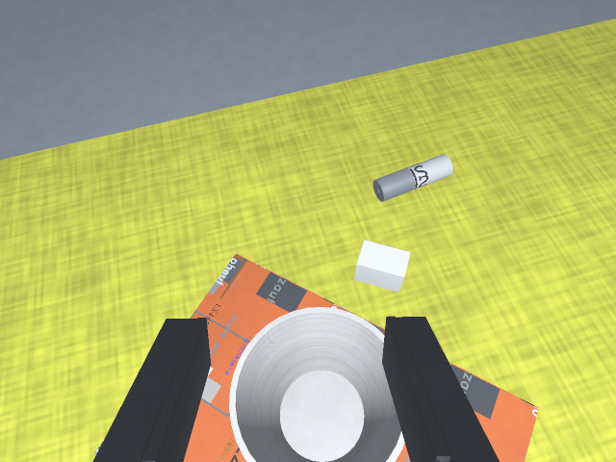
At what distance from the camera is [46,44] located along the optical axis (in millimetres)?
1743

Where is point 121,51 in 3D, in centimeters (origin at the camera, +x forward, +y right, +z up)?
(170.0, -76.2, 73.5)

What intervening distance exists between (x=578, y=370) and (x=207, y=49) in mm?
1726

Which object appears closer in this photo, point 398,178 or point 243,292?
point 243,292

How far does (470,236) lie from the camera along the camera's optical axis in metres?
0.356

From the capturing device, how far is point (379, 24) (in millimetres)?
1718

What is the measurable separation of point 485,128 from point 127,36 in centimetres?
178.2

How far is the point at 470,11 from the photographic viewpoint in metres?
1.738

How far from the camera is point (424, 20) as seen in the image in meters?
1.719

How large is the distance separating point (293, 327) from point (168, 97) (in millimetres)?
1525

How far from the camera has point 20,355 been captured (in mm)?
321

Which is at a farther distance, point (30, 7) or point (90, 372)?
point (30, 7)

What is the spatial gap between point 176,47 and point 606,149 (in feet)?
5.512

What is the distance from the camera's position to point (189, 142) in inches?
16.60

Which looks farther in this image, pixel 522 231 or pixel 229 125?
pixel 229 125

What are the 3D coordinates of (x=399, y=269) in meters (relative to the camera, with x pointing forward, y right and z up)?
(0.310, 0.069, -0.028)

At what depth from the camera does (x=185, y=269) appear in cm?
35.1
